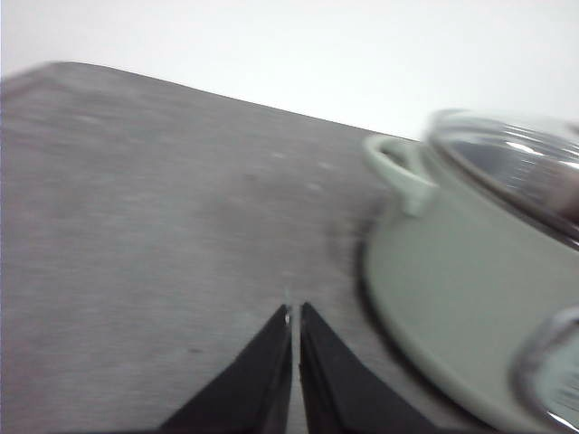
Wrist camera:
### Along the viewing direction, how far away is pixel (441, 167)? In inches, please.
10 inches.

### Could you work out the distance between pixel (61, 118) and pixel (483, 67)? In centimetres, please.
64 centimetres.

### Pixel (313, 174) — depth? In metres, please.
0.52 metres.

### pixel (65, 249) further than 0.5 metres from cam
No.

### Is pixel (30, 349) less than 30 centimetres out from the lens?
Yes.

